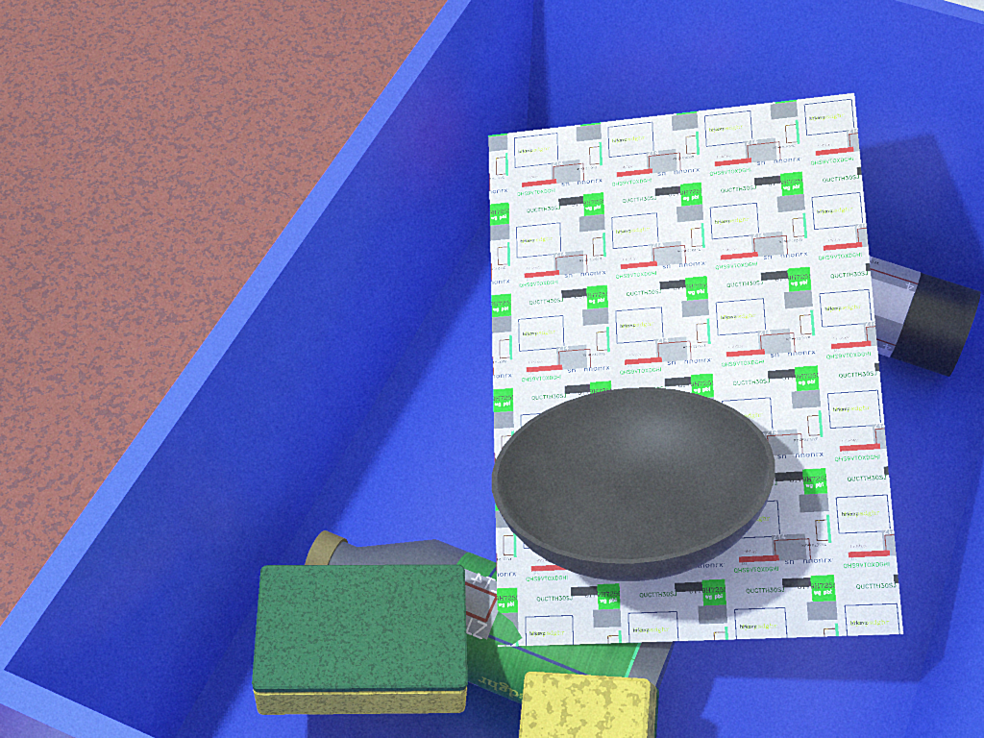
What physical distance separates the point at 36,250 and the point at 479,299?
1.119 m

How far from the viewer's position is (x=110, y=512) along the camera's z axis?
60.5 centimetres

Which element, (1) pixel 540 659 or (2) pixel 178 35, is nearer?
(1) pixel 540 659

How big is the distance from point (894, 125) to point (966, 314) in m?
0.131

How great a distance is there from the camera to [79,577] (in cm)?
59.5

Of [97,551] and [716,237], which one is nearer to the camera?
[97,551]

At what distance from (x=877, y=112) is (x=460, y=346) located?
0.314 m

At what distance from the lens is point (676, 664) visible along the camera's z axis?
0.801 meters

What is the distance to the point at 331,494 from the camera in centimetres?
86.6

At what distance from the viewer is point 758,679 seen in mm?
797

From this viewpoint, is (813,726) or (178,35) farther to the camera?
(178,35)

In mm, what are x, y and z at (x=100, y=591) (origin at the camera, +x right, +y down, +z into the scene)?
(-176, 100, 619)

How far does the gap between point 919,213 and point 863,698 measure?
1.121 feet

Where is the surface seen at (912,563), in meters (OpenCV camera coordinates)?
(0.258, 0.119, 0.844)

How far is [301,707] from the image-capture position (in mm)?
696

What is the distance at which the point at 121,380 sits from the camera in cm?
176.2

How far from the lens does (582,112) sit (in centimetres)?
100.1
